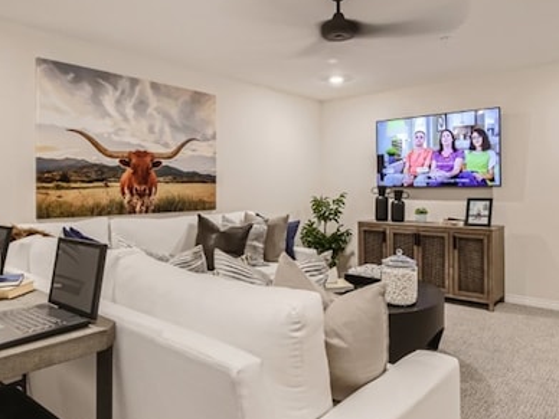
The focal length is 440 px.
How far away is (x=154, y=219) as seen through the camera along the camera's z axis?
3872 mm

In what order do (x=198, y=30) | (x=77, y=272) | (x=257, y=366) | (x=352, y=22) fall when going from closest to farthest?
(x=257, y=366) < (x=77, y=272) < (x=352, y=22) < (x=198, y=30)

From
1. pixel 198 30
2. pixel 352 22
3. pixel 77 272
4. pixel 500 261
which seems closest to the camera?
pixel 77 272

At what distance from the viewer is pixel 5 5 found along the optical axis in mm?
2905

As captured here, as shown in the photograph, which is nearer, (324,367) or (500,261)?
(324,367)

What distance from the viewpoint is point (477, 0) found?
2.69 metres

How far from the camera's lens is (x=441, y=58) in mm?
3905

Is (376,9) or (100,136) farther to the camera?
(100,136)

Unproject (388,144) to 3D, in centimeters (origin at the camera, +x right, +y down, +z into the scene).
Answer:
(130, -78, 516)

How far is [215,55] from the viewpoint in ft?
12.8

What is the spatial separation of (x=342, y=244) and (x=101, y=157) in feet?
9.41

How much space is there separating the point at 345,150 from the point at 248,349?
473 cm

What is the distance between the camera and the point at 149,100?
4.00m

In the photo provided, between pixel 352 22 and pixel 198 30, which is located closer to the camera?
pixel 352 22

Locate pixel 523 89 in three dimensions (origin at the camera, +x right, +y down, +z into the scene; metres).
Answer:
(2.44, -1.19, 4.23)

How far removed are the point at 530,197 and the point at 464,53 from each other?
1.59m

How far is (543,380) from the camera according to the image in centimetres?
265

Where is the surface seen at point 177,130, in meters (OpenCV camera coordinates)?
(-0.97, -0.76, 4.23)

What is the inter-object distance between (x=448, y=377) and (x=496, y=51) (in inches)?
127

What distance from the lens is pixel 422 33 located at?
10.8 ft

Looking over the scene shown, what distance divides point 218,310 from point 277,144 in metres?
4.13

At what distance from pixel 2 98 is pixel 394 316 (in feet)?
9.95

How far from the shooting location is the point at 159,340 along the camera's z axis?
4.18ft
